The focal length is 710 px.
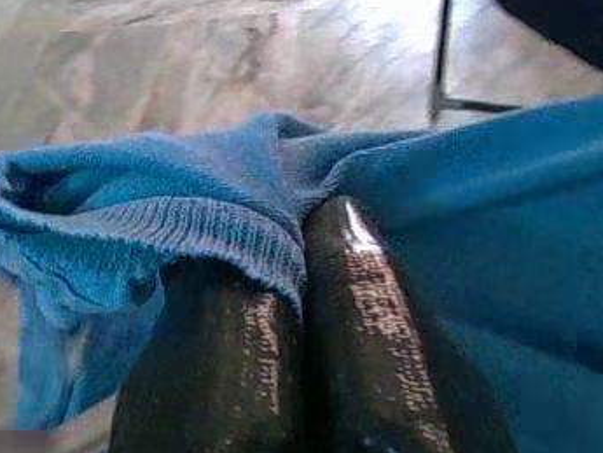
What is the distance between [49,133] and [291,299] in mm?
1399

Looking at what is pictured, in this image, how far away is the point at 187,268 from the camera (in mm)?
70

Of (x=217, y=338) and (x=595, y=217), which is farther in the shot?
(x=595, y=217)

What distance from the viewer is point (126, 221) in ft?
0.262

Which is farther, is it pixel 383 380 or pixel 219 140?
pixel 219 140

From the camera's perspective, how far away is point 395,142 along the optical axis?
10.6cm

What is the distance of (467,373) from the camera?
0.211 feet

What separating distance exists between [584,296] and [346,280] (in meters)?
0.056

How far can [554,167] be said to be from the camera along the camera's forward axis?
10.6 cm

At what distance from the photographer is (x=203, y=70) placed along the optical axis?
1428 millimetres

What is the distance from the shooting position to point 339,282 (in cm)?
7.0

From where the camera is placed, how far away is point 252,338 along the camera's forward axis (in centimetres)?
6.3

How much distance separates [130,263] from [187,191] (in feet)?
0.041

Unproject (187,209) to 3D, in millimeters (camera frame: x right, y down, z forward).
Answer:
(-13, -2, 76)

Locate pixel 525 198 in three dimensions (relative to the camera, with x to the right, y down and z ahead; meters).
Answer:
(0.033, -0.004, 0.108)

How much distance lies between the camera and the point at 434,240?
10.9cm

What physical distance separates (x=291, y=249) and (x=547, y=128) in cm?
5.3

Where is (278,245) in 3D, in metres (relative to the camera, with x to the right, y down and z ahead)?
(-0.002, 0.002, 0.072)

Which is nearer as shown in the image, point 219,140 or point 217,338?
point 217,338

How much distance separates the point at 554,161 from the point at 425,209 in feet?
0.065

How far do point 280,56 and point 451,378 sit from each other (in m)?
1.413
